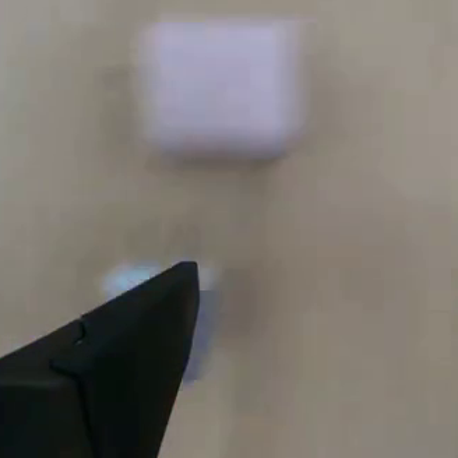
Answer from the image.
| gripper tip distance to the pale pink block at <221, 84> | 7 centimeters |
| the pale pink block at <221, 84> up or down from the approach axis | up |
